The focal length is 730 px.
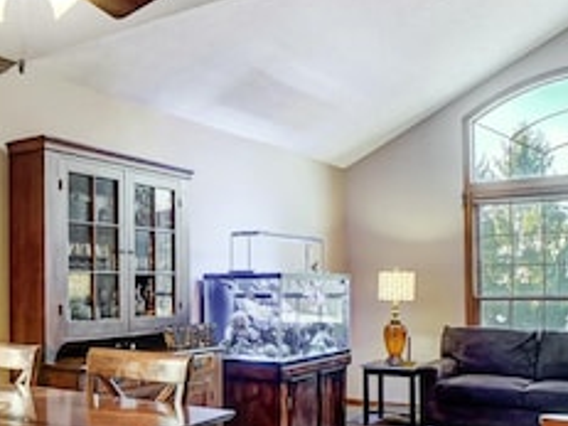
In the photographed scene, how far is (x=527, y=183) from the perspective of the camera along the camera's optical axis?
23.9ft

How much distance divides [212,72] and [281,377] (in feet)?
6.92

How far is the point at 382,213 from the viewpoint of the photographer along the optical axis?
781 centimetres

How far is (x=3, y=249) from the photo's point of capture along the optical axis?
3.75m

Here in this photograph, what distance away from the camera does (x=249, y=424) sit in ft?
16.3

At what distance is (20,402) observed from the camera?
221 cm

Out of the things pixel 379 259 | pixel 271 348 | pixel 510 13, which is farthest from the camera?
pixel 379 259

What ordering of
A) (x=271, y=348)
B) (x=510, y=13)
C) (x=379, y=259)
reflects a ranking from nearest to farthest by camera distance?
(x=271, y=348), (x=510, y=13), (x=379, y=259)

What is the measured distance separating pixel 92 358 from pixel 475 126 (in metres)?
5.79

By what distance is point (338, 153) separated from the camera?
7.51 meters

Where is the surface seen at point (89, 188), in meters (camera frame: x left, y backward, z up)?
(1.10, -4.07, 0.14)

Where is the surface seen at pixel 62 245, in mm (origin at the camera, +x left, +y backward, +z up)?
(1175, -3761, -166)

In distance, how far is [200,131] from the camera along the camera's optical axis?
5712mm

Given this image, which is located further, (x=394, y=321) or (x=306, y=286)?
(x=394, y=321)

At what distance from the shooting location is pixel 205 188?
5.72m

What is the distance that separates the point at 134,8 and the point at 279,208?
4.36 meters

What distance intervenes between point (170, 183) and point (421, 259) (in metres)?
3.57

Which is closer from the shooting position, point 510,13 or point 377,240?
point 510,13

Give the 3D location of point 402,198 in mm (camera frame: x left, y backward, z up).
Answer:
(-1111, -7759, 114)

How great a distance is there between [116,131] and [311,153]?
2.76 metres

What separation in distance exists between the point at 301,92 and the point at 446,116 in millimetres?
2170

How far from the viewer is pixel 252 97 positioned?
18.6ft
